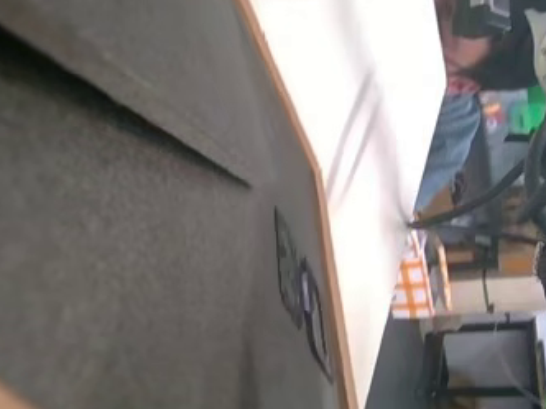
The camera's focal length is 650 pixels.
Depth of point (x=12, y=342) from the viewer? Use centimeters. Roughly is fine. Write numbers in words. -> seven centimetres
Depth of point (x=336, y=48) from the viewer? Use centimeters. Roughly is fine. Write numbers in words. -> thirty-four centimetres
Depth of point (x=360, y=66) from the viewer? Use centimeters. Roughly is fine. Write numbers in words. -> thirty-eight centimetres
